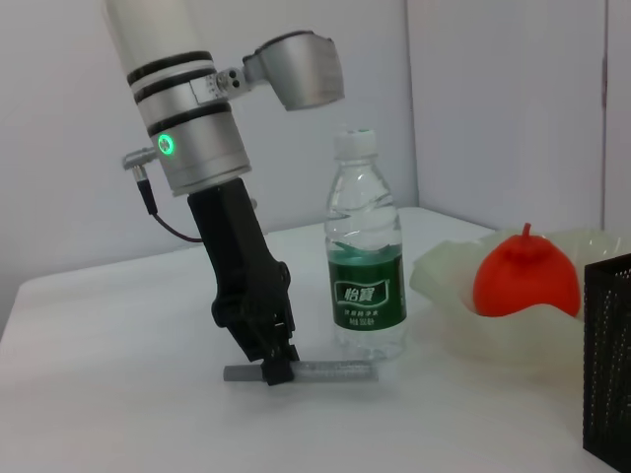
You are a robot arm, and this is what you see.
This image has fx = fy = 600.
Measure the point at (255,290) to the bottle seen at (367,258), straight line. I need it in meters.
0.089 meters
what depth is the bottle seen at (367,258) at
I need it in meters.
0.444 meters
Which of the point at (44,289) and the point at (230,261) is the camera farther from?
the point at (44,289)
Kindly provide the distance between the point at (127,408) and the point at (230,261). I need it in meters.
0.143 meters
How far back from the lens is the point at (305,323), in meters?
0.564 meters
Tell me how far into the scene the point at (127,408) sits, measured from the camera. I need it in meters.
0.445 meters
How far is the point at (197,93) from where the picture was taken, in meters?
0.374 meters
What's the camera's distance to the point at (255,290), in meters?
0.410 meters
